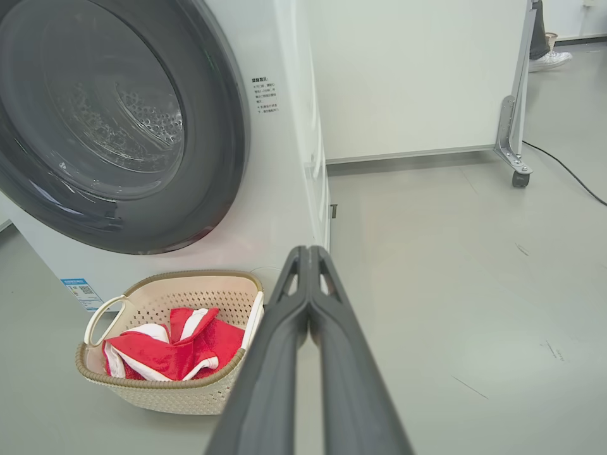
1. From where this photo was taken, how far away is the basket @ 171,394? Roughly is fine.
Roughly 42 cm.
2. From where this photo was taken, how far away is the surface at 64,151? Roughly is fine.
Roughly 52 cm.
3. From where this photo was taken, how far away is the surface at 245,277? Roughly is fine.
Roughly 55 cm.
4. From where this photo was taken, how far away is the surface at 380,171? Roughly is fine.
Roughly 115 cm.
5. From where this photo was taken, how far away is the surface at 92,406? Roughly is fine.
Roughly 52 cm.
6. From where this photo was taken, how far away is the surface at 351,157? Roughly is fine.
Roughly 108 cm.
